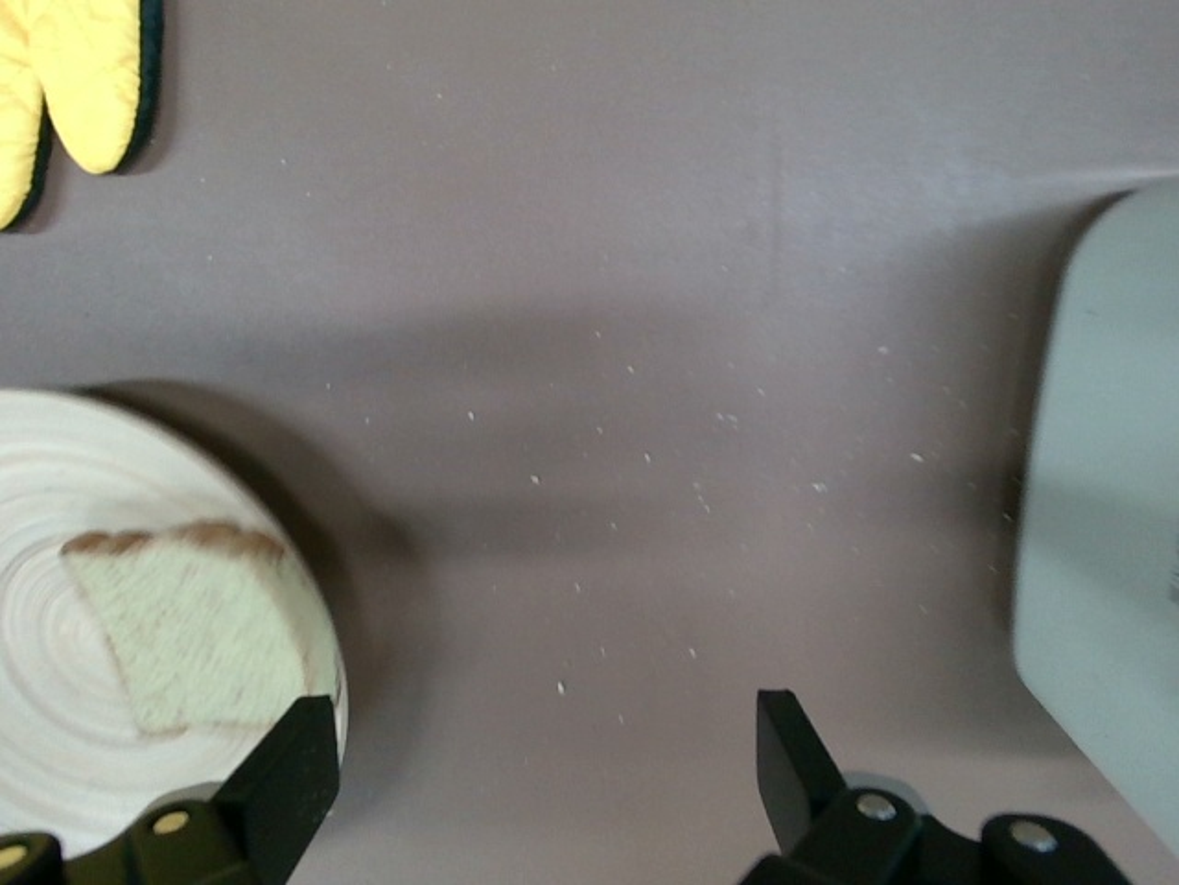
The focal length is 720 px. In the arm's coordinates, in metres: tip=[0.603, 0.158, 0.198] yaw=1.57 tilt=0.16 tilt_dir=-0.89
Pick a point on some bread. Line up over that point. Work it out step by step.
Bread: pixel (210, 613)
Where the gripper would land: (616, 479)
Offset right in the picture ~ -0.196 m
Offset up in the picture ~ -0.059 m
Picture right, in the arm's axes = (cos(yaw), sin(yaw)) = (cos(1.57), sin(1.57)) = (0.001, 1.000)
Picture up, in the arm's axes = (-sin(yaw), cos(yaw)) = (-1.000, 0.001)
Move = offset right * picture right + offset up * picture up = -0.196 * (0.001, 1.000) + (-0.059) * (-1.000, 0.001) = (0.059, -0.196) m
New position = tip + move = (0.603, 0.158) + (0.059, -0.196) = (0.662, -0.038) m
Distance to move = sqrt(0.059**2 + (-0.196)**2) = 0.205 m
Lined up to begin with (within 0.02 m)? 0.205 >= 0.02, so no
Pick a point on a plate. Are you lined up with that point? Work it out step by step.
Plate: pixel (87, 465)
Where the gripper would land: (616, 479)
Offset right in the picture ~ -0.260 m
Offset up in the picture ~ 0.012 m
Picture right, in the arm's axes = (cos(yaw), sin(yaw)) = (cos(1.57), sin(1.57)) = (0.001, 1.000)
Picture up, in the arm's axes = (-sin(yaw), cos(yaw)) = (-1.000, 0.001)
Move = offset right * picture right + offset up * picture up = -0.260 * (0.001, 1.000) + 0.012 * (-1.000, 0.001) = (-0.012, -0.260) m
New position = tip + move = (0.603, 0.158) + (-0.012, -0.260) = (0.591, -0.102) m
Distance to move = sqrt((-0.012)**2 + (-0.260)**2) = 0.260 m
Lined up (within 0.02 m)? 0.260 >= 0.02, so no
